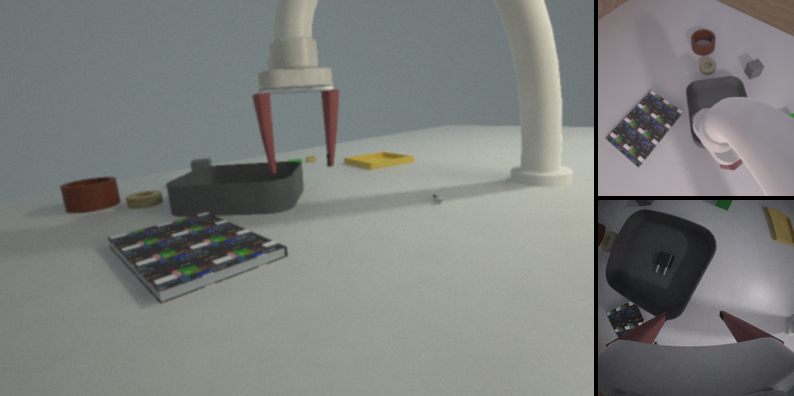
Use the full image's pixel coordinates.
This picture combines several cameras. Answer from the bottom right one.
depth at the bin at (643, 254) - 19.1 centimetres
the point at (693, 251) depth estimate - 19.2 centimetres
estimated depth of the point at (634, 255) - 19.1 centimetres
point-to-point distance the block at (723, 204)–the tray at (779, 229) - 19.4 centimetres
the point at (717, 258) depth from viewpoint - 19.8 centimetres
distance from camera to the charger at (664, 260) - 17.8 centimetres
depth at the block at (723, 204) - 14.6 centimetres
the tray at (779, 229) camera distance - 16.5 centimetres
